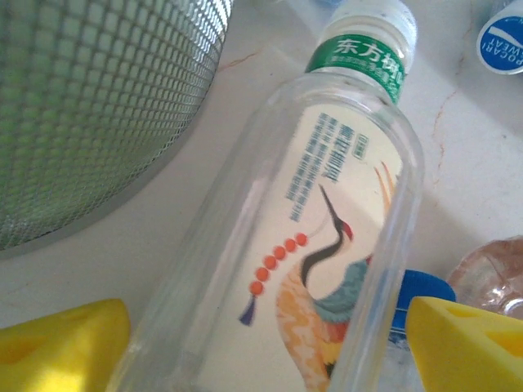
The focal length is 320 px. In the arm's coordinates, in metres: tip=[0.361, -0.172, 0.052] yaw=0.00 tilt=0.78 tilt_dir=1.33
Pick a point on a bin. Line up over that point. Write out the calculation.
Bin: at (90, 106)
Going straight down, the gripper lands at: (267, 315)
Offset right in the picture ~ -0.043 m
Offset up in the picture ~ 0.041 m
Picture right, in the arm's axes = (cos(yaw), sin(yaw)) = (cos(0.00), sin(0.00)) = (1.000, 0.000)
Picture up, in the arm's axes = (-sin(yaw), cos(yaw)) = (0.000, 1.000)
Move = offset right * picture right + offset up * picture up = -0.043 * (1.000, 0.000) + 0.041 * (0.000, 1.000) = (-0.043, 0.041) m
New position = tip + move = (0.361, -0.172) + (-0.043, 0.041) = (0.318, -0.131) m
Length of the move = sqrt((-0.043)**2 + 0.041**2) = 0.059 m
Lined up before moving (within 0.02 m)? 0.059 >= 0.02, so no
